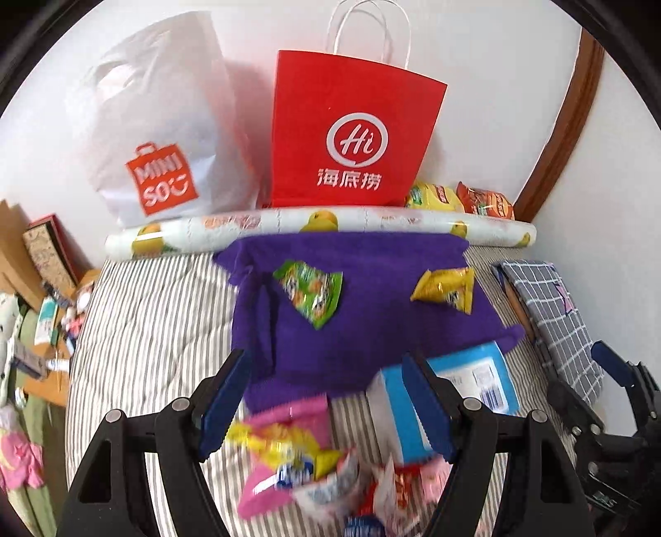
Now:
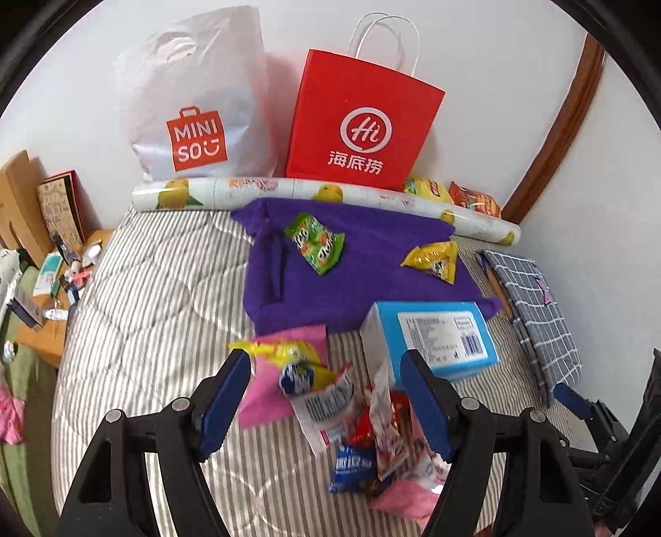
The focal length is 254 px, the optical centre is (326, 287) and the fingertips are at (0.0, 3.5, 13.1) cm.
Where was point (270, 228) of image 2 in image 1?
[254, 278]
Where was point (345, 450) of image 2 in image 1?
[353, 521]
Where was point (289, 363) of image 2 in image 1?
[283, 464]
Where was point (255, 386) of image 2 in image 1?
[251, 484]
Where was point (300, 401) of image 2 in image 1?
[301, 494]
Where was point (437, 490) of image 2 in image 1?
out of view
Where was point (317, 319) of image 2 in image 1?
[317, 387]
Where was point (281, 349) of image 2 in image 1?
[274, 445]
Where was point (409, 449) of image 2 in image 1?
[421, 512]
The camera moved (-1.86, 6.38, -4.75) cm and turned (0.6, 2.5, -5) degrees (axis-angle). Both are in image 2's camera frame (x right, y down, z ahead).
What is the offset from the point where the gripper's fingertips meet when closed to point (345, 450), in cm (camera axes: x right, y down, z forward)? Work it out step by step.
Match in image 1: (353, 521)
Lens distortion: too large to triangulate
Depth ≈ 20.2 cm
Right of the camera ≈ 1.8 cm
Down from the camera ≈ 15.3 cm
Offset = (right, down, depth) - fingertips = (1.8, 15.3, 20.2) - (0.0, 3.5, 13.1) = (1.8, 11.8, 7.1) cm
Would closing now pinch that exact spot? no
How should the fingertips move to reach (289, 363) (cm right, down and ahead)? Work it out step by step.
Match in image 1: (283, 464)
Lens distortion: too large to triangulate
Depth ≈ 18.9 cm
Right of the camera ≈ -2.9 cm
Down from the camera ≈ 5.9 cm
Offset = (right, down, depth) - fingertips = (-2.9, 5.9, 18.9) - (0.0, 3.5, 13.1) = (-2.9, 2.4, 5.8) cm
Would closing now pinch that exact spot? no
